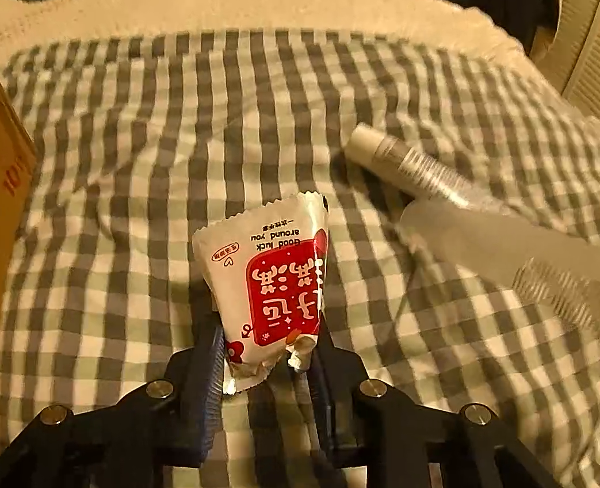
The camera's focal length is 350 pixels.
| the spot at (x=237, y=332) z-depth (millimeters) | 109 |
| nearest to cam (the spot at (x=247, y=87)|the spot at (x=332, y=260)) | spot at (x=332, y=260) |
| depth reading for the spot at (x=56, y=249) (millimeters) | 138 |
| nearest pick (the spot at (x=341, y=124), the spot at (x=225, y=330)) | spot at (x=225, y=330) |
| range to the spot at (x=441, y=193) (millimeters) | 162 |
| the spot at (x=247, y=87) distance from the spot at (x=332, y=260) (millimeters) | 120 |
